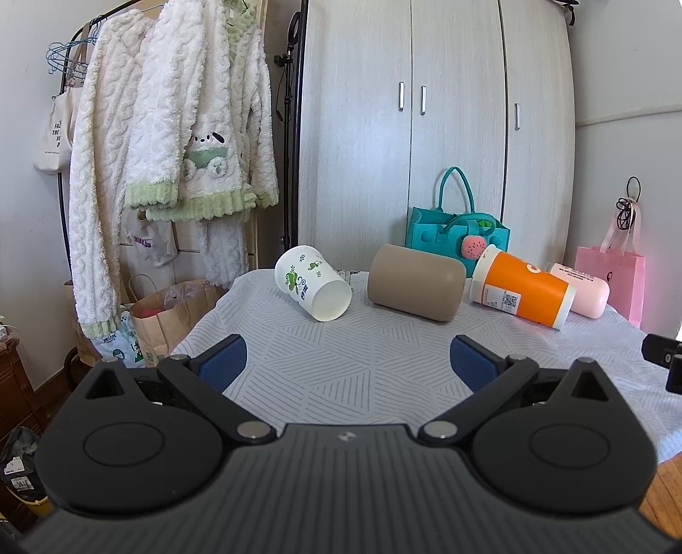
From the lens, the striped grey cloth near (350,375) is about 26.1 cm away.
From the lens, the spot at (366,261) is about 104.8 cm away.
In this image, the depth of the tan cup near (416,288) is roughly 35.0 cm.
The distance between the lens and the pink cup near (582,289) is 36.2 cm.
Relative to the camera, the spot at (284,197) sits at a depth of 111.8 cm.
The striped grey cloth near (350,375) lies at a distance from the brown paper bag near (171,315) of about 80.5 cm.
